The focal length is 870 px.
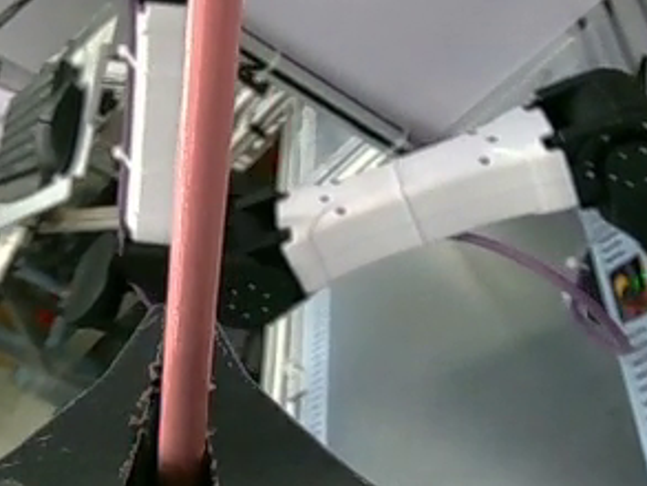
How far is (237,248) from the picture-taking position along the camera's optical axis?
59.9 centimetres

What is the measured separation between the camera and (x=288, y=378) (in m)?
1.033

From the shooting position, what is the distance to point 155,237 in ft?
1.874

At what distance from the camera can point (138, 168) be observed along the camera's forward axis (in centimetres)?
54.8

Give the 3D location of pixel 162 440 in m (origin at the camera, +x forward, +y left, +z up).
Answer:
(0.090, 0.017, -0.021)

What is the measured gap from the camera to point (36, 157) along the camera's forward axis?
86.1 centimetres

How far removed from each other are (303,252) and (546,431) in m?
0.240

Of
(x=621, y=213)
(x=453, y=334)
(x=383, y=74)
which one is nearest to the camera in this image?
(x=621, y=213)

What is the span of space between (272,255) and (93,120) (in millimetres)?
295

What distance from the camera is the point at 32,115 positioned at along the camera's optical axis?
0.902 meters

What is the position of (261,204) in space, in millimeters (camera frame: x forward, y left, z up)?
(633, 47, 29)

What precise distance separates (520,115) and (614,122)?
66 millimetres

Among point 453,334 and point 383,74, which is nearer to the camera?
point 453,334

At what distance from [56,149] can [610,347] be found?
20.73 inches

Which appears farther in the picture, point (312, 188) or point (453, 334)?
point (453, 334)

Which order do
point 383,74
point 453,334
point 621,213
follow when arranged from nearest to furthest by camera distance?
1. point 621,213
2. point 453,334
3. point 383,74

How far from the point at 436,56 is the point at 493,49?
57mm

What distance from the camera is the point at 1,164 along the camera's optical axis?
98.3 centimetres

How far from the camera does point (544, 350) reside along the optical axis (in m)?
0.730

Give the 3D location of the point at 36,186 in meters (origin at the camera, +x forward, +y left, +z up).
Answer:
(0.868, 0.299, 0.058)

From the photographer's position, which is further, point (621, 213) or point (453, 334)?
point (453, 334)

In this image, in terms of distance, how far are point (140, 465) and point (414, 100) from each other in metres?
0.901

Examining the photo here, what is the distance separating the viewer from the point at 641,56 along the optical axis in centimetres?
78.9
